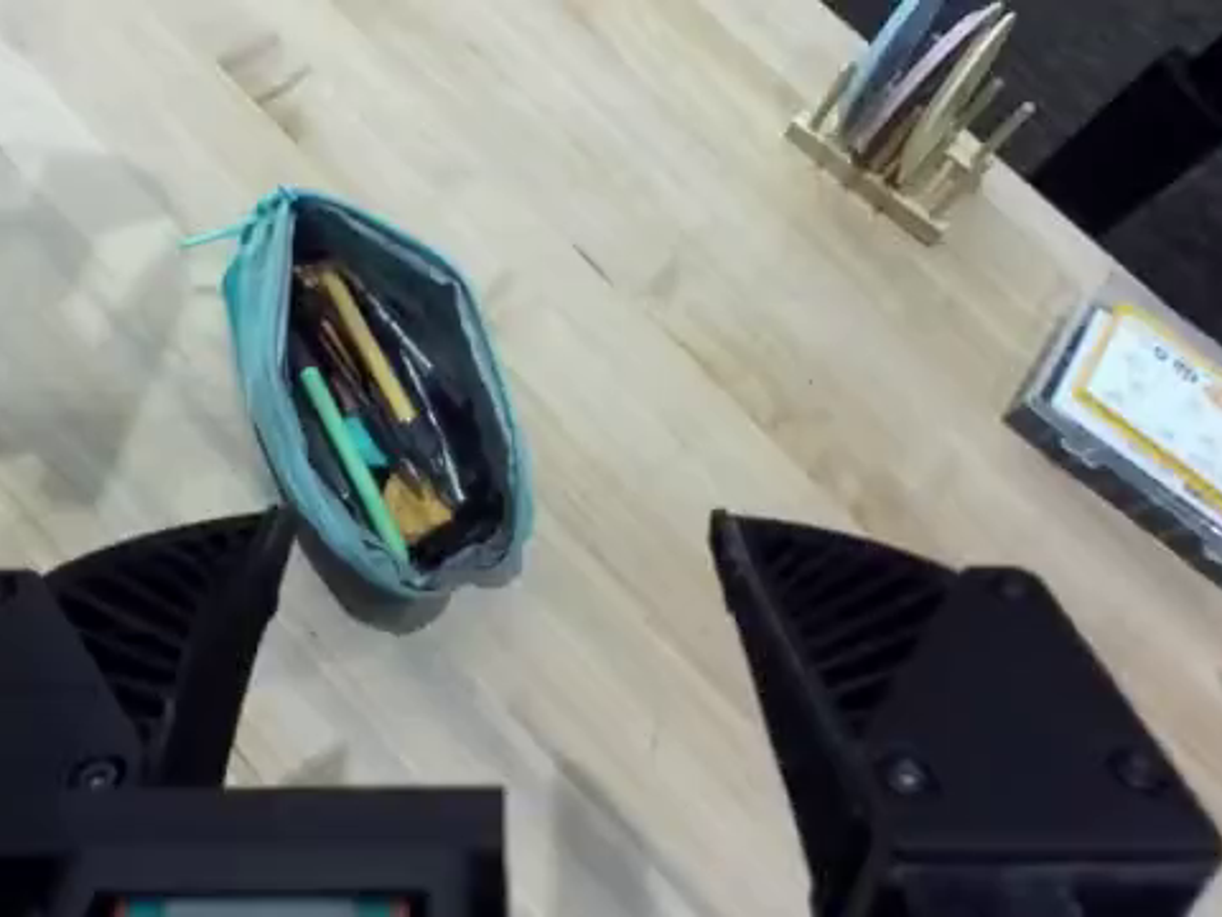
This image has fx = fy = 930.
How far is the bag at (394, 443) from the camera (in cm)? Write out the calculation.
Actual size ≈ 20.8 cm
Opposite edges: (298, 190), (451, 590)
Size in the image = √((451 - 298)² + (590 - 190)²) = 428 px
Distance from the camera = focal length · actual size / size in the image = 930 · 20.8 / 428 = 45.2 cm
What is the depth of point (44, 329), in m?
0.50
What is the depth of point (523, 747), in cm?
46.7
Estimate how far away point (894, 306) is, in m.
0.61
